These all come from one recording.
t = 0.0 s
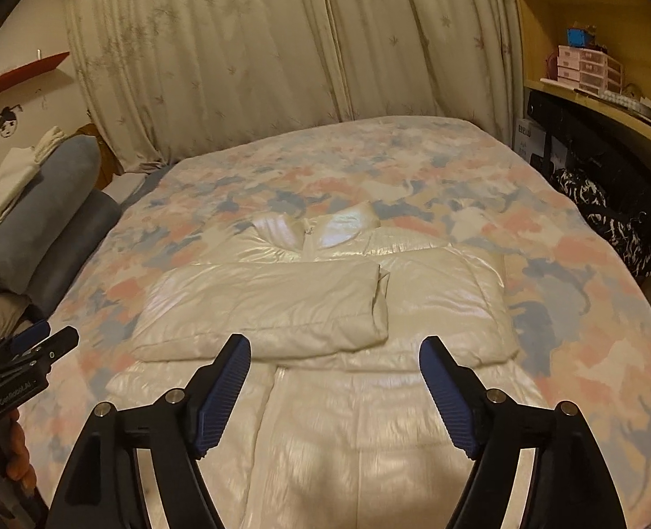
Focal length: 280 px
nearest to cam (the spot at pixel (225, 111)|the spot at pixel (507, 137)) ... The spot at pixel (507, 137)
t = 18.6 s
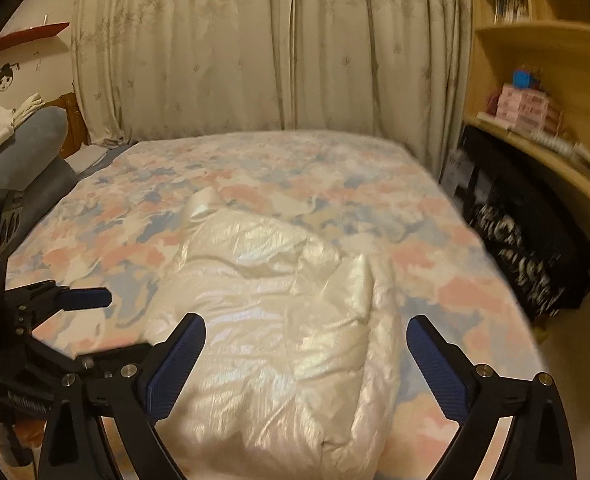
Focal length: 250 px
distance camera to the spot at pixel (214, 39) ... 106cm
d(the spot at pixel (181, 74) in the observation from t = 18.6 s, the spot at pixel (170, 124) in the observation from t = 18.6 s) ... 34cm
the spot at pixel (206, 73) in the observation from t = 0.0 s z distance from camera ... 123cm
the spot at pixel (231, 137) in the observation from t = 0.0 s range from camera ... 151cm
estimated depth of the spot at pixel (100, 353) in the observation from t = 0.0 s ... 40cm
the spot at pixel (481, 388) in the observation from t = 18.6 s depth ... 5cm
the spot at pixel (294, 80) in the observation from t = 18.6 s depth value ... 122cm
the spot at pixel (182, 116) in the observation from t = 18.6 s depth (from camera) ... 136cm
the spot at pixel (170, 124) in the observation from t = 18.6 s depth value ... 138cm
